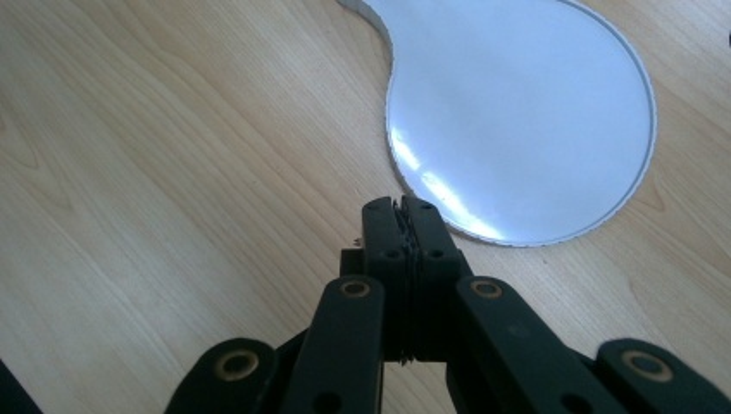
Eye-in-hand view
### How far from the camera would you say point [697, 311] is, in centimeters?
23.2cm

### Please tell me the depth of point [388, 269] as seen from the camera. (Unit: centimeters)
8.2cm

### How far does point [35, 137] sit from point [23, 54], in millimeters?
64mm

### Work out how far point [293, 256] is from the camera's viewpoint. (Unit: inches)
9.8in

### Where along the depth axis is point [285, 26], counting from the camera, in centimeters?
26.6cm

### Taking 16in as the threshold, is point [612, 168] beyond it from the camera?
No

